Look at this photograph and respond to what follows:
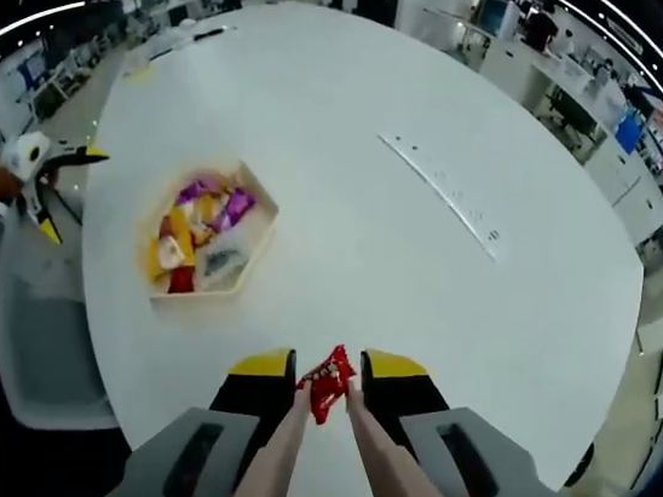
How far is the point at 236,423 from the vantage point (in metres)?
0.054

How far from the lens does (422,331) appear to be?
27.9cm

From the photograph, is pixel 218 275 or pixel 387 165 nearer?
pixel 218 275

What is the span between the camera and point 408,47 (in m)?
0.686

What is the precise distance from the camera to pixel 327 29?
2.425ft

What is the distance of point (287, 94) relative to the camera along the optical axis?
0.479 meters

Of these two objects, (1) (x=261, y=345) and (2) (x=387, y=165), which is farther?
(2) (x=387, y=165)

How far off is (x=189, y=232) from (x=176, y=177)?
11.8 centimetres

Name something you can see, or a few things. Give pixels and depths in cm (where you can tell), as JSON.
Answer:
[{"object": "red wrapped snack", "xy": [327, 386]}, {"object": "tray", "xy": [270, 211], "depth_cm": 31.5}, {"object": "chair", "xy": [44, 347]}, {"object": "thin pale strip", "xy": [443, 194], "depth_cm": 37.1}]

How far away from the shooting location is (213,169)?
1.116 feet

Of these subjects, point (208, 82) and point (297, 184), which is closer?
point (297, 184)

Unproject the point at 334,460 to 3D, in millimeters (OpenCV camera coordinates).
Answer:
(3, 231, 209)

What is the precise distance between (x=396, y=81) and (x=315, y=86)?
211mm

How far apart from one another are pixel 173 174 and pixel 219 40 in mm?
807

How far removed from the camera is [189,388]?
9.17 inches

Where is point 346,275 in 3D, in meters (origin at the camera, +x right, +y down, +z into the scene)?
(0.018, 0.032, 0.307)

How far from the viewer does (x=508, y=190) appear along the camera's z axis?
38.9 cm

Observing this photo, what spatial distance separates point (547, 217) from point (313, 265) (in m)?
0.456
